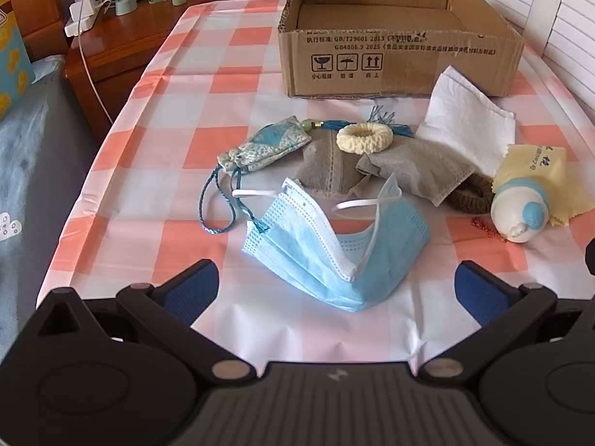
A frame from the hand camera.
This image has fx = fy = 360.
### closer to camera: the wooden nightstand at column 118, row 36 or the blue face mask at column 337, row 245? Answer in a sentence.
Comparing how far the wooden nightstand at column 118, row 36 and the blue face mask at column 337, row 245 are from the camera, the nearer is the blue face mask.

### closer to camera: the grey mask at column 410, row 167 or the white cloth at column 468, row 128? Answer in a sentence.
Comparing how far the grey mask at column 410, row 167 and the white cloth at column 468, row 128 are from the camera, the nearer is the grey mask.

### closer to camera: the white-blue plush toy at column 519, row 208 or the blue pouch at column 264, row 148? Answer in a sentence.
Comparing how far the white-blue plush toy at column 519, row 208 and the blue pouch at column 264, row 148 are from the camera, the nearer is the white-blue plush toy.

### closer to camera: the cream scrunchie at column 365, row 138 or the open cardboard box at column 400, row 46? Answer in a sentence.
Comparing how far the cream scrunchie at column 365, row 138 and the open cardboard box at column 400, row 46 are from the camera, the nearer is the cream scrunchie.

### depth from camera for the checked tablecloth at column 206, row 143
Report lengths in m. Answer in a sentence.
The checked tablecloth at column 206, row 143 is at a depth of 0.328 m.

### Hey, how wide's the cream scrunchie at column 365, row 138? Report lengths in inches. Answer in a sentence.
The cream scrunchie at column 365, row 138 is roughly 1.8 in across.

